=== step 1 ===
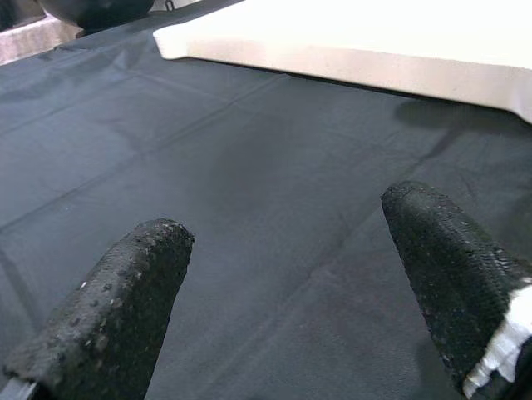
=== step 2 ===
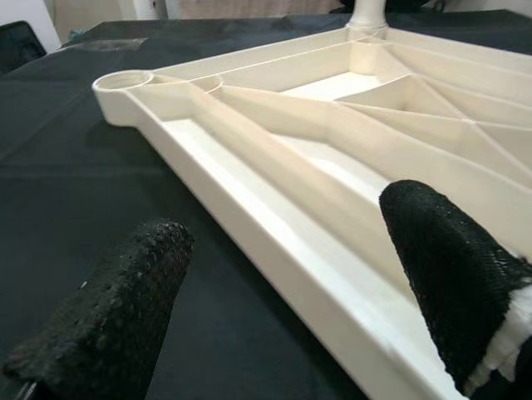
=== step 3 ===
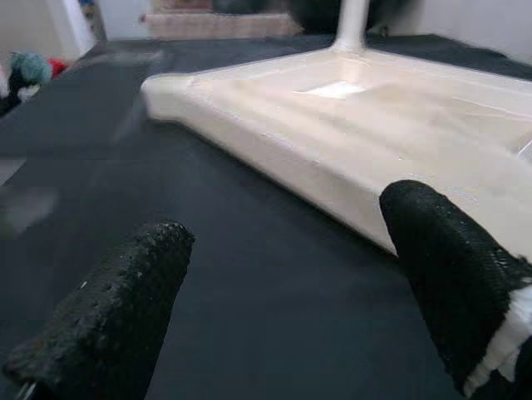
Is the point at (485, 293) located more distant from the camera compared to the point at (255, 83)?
No.

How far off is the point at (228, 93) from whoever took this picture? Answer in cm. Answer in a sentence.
The estimated depth of the point at (228, 93) from the camera is 34.5 centimeters.

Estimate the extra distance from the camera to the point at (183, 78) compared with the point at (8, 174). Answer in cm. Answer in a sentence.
From the camera, the point at (183, 78) is more distant than the point at (8, 174) by 8.8 centimeters.

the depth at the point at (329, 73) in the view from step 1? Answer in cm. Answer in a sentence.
Relative to the camera, the point at (329, 73) in the view from step 1 sits at a depth of 35.3 centimeters.

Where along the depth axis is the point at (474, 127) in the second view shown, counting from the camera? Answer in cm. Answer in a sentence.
From where the picture was taken, the point at (474, 127) in the second view shown is about 23.2 centimeters away.

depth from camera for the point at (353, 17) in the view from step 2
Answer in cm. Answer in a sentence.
The point at (353, 17) in the view from step 2 appears at a camera distance of 44.8 centimeters.

